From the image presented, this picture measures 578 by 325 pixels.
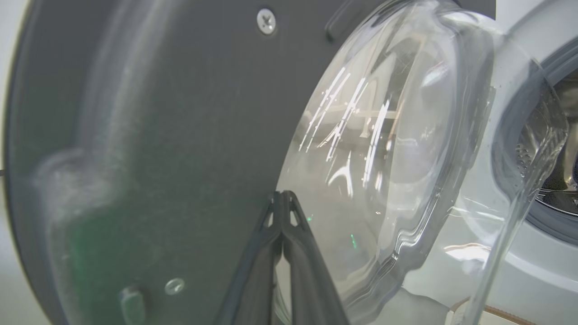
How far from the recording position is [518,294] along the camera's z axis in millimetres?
369
